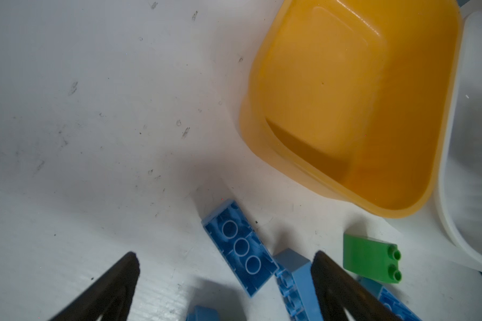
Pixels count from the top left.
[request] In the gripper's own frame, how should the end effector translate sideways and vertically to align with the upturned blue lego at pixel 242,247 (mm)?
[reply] Shift 16 millimeters right and 38 millimeters down.
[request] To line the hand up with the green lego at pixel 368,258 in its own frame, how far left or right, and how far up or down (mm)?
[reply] Shift 137 millimeters right and 69 millimeters down.
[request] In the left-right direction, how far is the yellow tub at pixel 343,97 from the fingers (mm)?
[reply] Probably 142 millimeters right.
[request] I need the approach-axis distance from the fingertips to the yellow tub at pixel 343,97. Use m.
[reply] Something like 0.153 meters.
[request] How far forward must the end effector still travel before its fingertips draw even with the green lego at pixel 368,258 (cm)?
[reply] Around 4.8 centimeters forward.
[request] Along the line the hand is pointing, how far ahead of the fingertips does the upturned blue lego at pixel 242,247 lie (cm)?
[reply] Roughly 3.8 centimeters.
